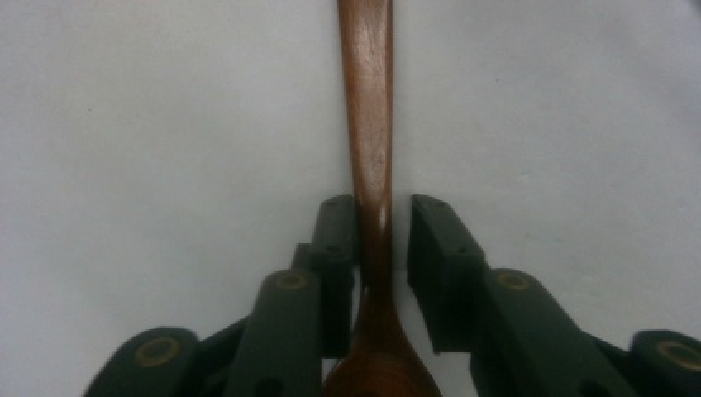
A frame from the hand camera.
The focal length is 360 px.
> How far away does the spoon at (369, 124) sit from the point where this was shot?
Approx. 8.6 centimeters
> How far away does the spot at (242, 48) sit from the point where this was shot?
Approx. 10.7 centimeters
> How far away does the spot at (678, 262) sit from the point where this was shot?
Approx. 11.0 centimeters
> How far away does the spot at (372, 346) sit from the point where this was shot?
Approx. 8.7 centimeters
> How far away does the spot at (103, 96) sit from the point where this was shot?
Approx. 10.9 centimeters
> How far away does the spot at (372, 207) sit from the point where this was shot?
Approx. 8.8 centimeters
